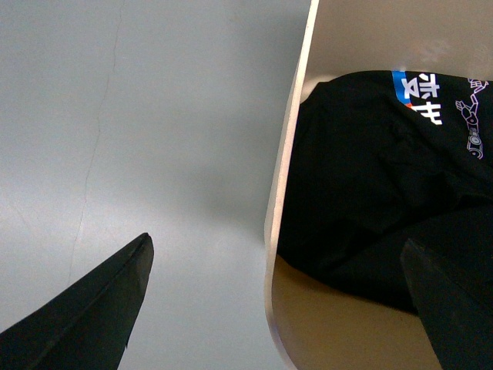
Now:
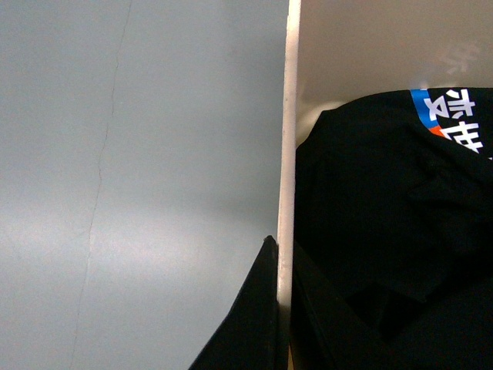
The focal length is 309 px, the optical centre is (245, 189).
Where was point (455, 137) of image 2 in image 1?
[422, 114]
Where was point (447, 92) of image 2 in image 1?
[420, 75]
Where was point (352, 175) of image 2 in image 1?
[338, 134]
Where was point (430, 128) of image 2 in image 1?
[404, 104]
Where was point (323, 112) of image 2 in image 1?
[319, 83]
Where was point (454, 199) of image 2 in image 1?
[415, 160]
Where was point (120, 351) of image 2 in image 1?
hidden
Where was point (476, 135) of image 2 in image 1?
[438, 114]
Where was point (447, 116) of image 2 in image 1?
[417, 95]
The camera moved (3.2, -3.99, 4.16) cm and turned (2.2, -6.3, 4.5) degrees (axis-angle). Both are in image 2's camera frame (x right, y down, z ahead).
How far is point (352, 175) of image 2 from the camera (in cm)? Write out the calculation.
Same point in image 1: (338, 134)
Lens distortion: small
Without the rotation = (338, 134) rotated by (-2.2, 6.3, -4.5) degrees = (371, 136)
Disparity in y = 136 - 175 = -39 px
Pixels from centre = 136 - 189 = -53 px
Depth = (focal length * move down - pixels from centre * move ahead) / disparity = (309 * (-3.99) - (-53) * 4.16) / (-39) = (-1232.91 - (-220.48)) / (-39) = -1012.43 / (-39) = 26.0 cm
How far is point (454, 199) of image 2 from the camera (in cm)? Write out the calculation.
Same point in image 1: (415, 160)
Lens distortion: small
Without the rotation = (415, 160) rotated by (-2.2, 6.3, -4.5) degrees = (459, 155)
Disparity in y = 155 - 199 = -44 px
Pixels from centre = 155 - 189 = -34 px
Depth = (focal length * move down - pixels from centre * move ahead) / disparity = (309 * (-3.99) - (-34) * 4.16) / (-44) = (-1232.91 - (-141.44)) / (-44) = -1091.47 / (-44) = 24.8 cm
